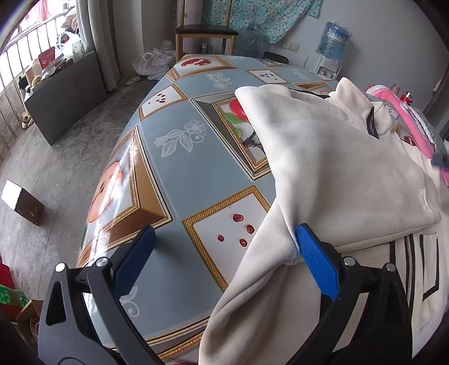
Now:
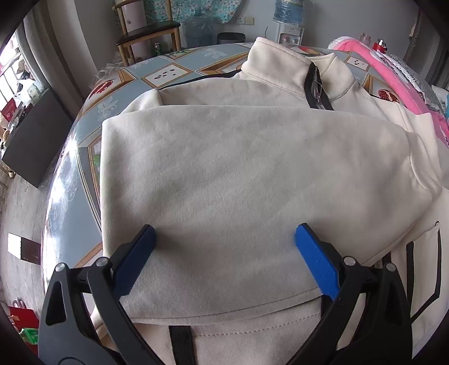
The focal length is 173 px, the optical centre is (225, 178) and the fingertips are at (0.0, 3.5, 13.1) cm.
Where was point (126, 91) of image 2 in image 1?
[235, 74]
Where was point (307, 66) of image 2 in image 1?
[370, 108]
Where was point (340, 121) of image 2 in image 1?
[388, 152]
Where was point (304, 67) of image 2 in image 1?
[368, 108]
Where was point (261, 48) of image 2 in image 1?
[346, 87]
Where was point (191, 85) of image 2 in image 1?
[303, 95]
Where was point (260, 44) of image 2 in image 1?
[345, 83]
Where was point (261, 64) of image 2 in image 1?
[345, 98]
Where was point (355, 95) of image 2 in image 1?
[391, 135]
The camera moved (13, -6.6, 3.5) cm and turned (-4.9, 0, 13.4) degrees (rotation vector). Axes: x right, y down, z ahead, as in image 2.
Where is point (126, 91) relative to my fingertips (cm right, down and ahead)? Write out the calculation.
Same point in image 1: (235, 74)
Lens distortion: too large to triangulate
Estimated depth: about 21.6 cm
Right of the camera: about -15.8 cm
Down from the camera: about -13.9 cm
From the fingertips = (right, down, depth) - fingertips = (-15.8, -13.9, 21.6) - (0.0, 3.5, 13.1) = (-15.8, -17.4, 8.5) cm
Is that point where the fingertips would close? no
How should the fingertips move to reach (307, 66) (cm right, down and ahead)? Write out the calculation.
Same point in image 1: (370, 108)
Lens distortion: too large to triangulate
Estimated depth: about 16.9 cm
Right of the camera: about 10.6 cm
Down from the camera: about -14.5 cm
From the fingertips = (right, down, depth) - fingertips = (10.6, -14.5, 16.9) - (0.0, 3.5, 13.1) = (10.6, -18.0, 3.8) cm
Is that point where the fingertips would close? no
